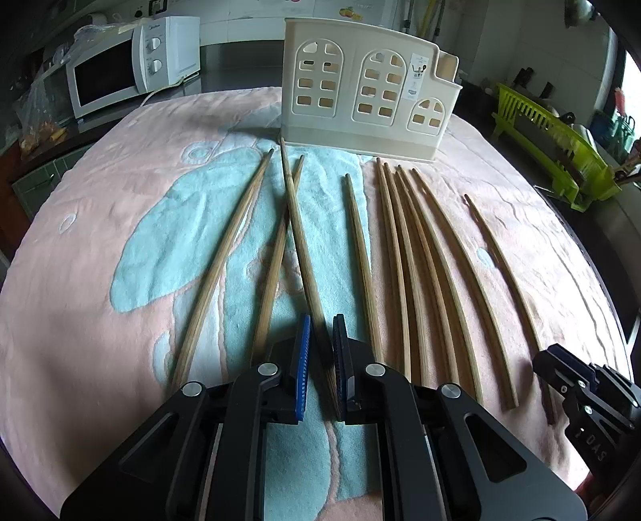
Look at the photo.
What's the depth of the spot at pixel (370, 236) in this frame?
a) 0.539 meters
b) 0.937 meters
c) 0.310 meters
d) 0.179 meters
d
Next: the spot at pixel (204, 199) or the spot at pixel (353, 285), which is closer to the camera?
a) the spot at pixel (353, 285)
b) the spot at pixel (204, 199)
a
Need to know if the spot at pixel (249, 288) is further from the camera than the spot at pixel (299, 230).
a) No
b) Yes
a
